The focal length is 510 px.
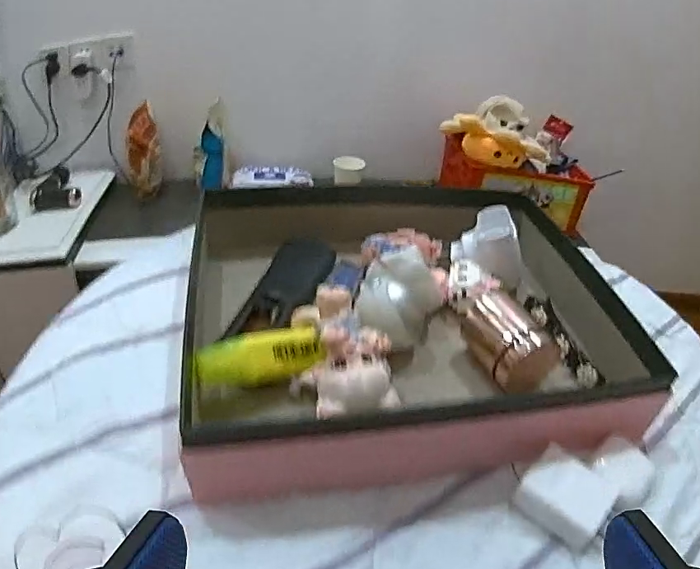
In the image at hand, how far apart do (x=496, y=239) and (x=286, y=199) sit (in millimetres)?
167

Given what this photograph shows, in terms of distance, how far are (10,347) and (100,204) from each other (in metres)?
0.404

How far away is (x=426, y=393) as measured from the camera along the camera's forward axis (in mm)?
305

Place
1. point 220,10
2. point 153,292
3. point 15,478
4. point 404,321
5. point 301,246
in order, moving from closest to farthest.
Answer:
point 15,478 → point 404,321 → point 153,292 → point 301,246 → point 220,10

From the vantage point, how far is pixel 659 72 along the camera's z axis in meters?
1.193

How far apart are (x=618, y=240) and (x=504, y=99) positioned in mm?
794

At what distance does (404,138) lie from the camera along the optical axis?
4.202ft

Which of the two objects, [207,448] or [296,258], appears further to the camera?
[296,258]

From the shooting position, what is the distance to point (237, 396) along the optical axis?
289 mm

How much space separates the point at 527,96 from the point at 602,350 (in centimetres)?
109.8

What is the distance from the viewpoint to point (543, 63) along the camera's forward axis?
3.878ft

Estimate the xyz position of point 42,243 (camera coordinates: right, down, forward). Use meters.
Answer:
(-0.639, -0.109, 0.920)

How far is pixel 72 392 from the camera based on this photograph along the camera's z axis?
0.280 m

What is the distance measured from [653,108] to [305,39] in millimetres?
1005

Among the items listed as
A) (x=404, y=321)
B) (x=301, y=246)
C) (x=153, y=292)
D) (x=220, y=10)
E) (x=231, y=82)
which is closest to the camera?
(x=404, y=321)

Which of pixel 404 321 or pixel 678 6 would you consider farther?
pixel 678 6

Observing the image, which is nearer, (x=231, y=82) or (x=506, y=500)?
(x=506, y=500)

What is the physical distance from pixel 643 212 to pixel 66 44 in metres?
1.747

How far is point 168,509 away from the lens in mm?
228

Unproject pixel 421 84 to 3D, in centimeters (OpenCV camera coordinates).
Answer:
(16.7, -50.6, 119.9)

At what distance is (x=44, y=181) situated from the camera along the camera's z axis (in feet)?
3.440

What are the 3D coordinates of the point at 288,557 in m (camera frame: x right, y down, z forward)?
(-0.031, 0.127, 0.214)

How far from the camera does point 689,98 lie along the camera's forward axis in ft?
4.061
